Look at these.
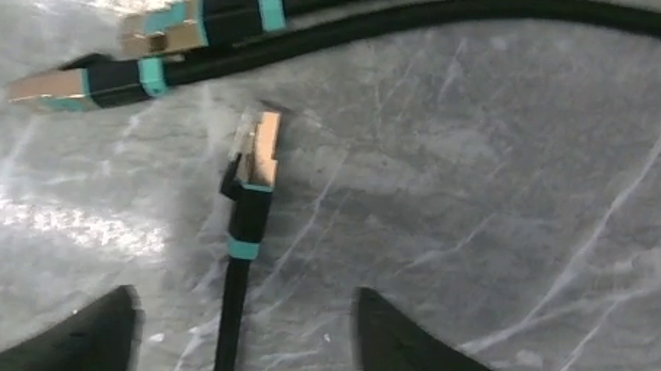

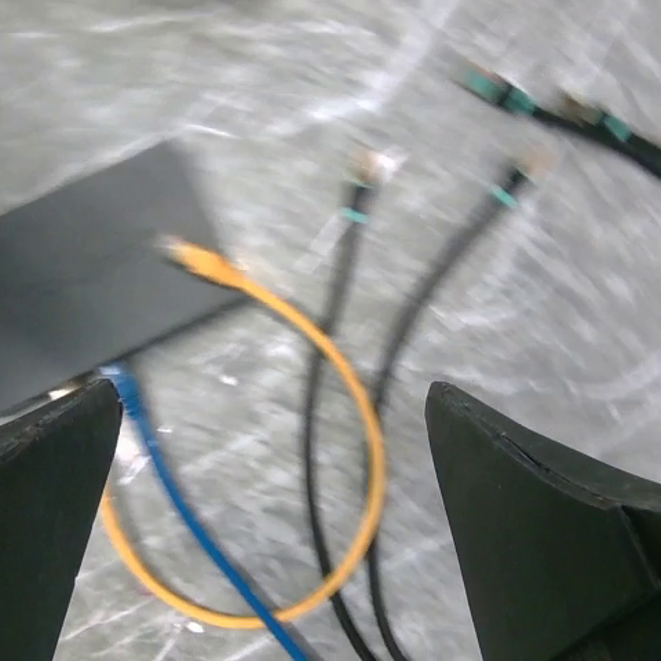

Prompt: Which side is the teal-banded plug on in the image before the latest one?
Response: left

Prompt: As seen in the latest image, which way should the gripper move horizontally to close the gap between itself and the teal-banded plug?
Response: right

